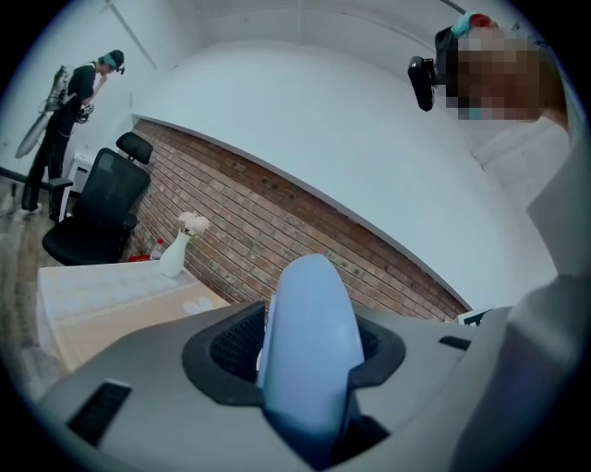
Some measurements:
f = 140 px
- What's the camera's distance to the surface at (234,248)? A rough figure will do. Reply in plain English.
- About 77 cm.
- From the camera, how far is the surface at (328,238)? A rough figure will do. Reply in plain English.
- The surface at (328,238) sits about 78 cm away.
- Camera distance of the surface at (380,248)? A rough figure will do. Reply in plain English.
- About 77 cm from the camera.
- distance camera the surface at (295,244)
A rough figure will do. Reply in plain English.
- The surface at (295,244) sits about 77 cm away.
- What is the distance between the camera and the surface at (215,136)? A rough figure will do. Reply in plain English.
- The surface at (215,136) sits about 71 cm away.
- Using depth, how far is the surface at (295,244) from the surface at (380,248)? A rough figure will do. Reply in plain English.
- Best guess: 52 cm.
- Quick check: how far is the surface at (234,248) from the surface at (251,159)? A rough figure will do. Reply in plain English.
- My estimate is 53 cm.
